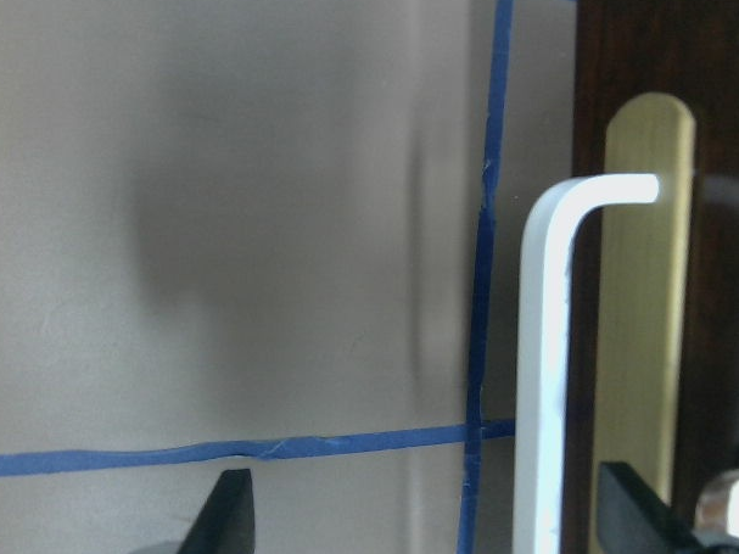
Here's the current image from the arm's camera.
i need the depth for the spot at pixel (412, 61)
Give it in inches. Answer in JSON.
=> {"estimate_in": 11.1}
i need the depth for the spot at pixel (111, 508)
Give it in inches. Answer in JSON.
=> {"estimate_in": 10.4}
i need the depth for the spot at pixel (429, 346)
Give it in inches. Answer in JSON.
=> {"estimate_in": 11.9}
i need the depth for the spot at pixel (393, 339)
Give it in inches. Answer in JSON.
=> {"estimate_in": 11.7}
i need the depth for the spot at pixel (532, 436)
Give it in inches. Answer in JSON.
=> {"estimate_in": 6.0}
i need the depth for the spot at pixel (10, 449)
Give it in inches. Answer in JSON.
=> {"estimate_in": 9.7}
